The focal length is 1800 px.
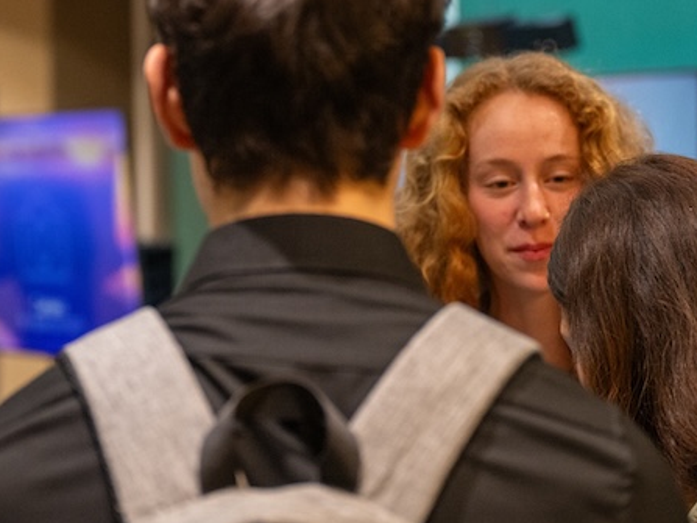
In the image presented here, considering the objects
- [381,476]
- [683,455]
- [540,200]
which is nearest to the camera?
[381,476]

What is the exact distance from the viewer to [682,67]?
5.08 m

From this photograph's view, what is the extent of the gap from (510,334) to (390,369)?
0.26 ft

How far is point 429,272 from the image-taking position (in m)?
2.62

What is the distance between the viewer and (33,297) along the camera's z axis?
7924mm

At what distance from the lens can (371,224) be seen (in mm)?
1075

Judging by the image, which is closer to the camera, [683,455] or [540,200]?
[683,455]

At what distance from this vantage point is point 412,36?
1061mm

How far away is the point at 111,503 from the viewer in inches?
39.6

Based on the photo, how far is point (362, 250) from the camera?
1067 mm

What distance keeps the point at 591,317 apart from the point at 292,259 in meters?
0.68

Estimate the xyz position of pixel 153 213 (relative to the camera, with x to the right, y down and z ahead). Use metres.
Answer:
(-1.16, -0.29, 10.64)

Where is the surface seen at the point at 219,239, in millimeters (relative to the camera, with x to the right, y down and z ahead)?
(-77, -13, 1075)

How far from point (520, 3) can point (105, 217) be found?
242 cm

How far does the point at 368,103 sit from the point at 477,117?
160 cm

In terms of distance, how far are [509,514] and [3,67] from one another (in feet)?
32.0

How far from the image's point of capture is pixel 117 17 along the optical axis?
35.1 feet

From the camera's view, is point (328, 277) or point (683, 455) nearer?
point (328, 277)

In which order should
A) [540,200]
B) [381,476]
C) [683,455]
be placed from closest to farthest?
[381,476] → [683,455] → [540,200]

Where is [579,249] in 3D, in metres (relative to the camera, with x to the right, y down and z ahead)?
(0.22, -0.01, 1.72)

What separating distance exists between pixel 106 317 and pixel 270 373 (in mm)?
6426

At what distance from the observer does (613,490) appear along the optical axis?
1018 mm

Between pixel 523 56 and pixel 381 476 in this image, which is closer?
pixel 381 476
